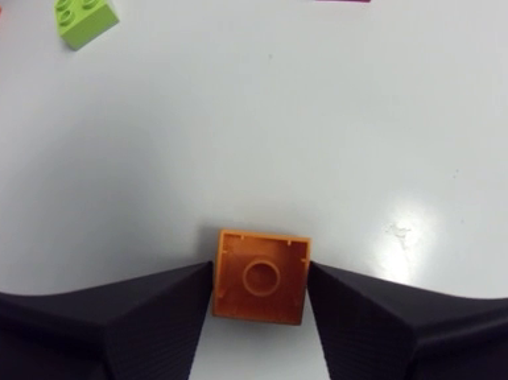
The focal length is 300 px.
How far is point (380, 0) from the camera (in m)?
0.137
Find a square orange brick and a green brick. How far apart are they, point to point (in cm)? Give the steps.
Square orange brick: at (263, 259), depth: about 12.9 cm
Green brick: at (86, 16), depth: about 11.8 cm
Offset in the image plane: about 15.3 cm
Depth offset = 12.9 - 11.8 = 1.1 cm
Total distance = sqrt(offset in the image plane^2 + depth offset^2) = sqrt(15.3^2 + 1.1^2) = 15.3 cm
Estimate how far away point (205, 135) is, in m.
0.129
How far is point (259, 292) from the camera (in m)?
0.129
